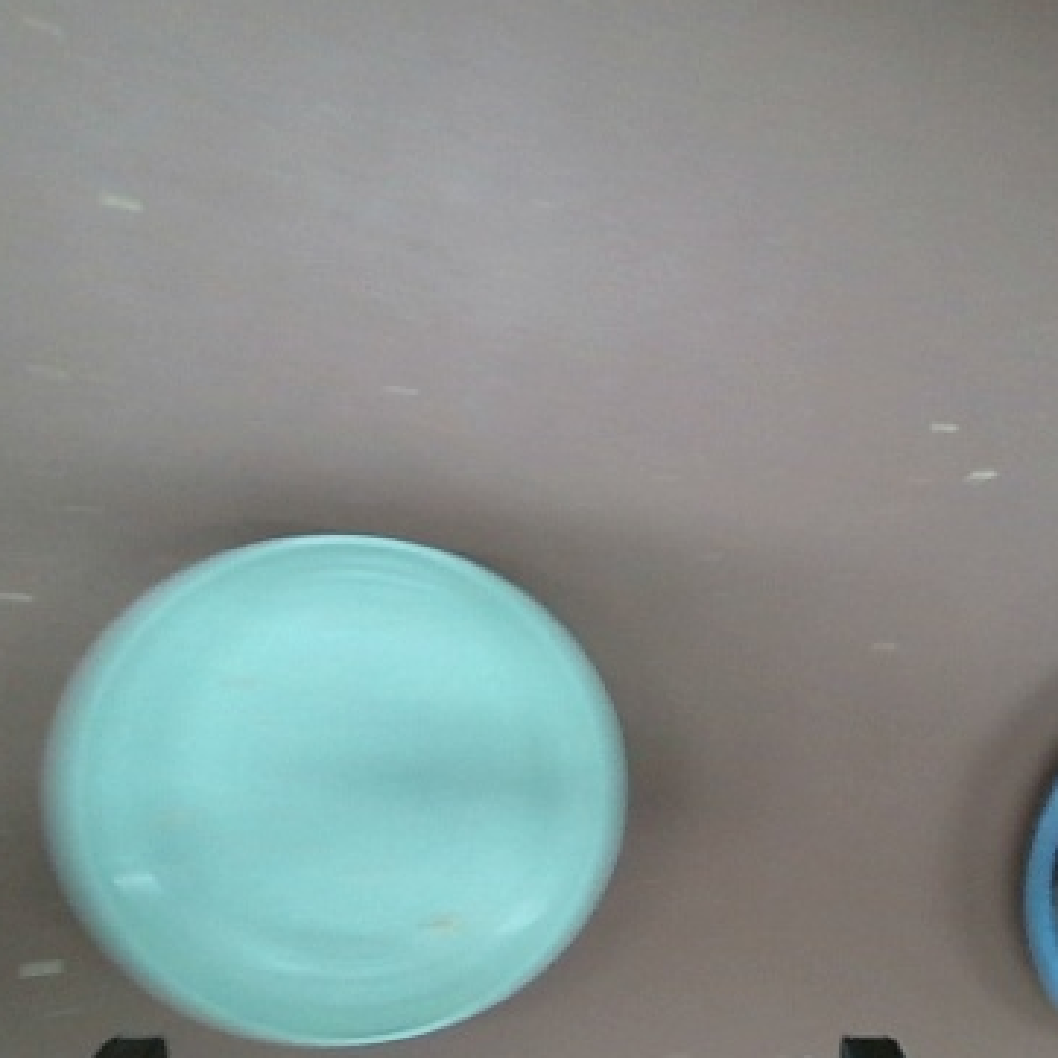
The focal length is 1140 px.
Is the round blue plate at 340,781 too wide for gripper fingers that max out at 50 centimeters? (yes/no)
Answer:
no
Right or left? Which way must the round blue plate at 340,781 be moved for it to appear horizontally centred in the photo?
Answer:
right
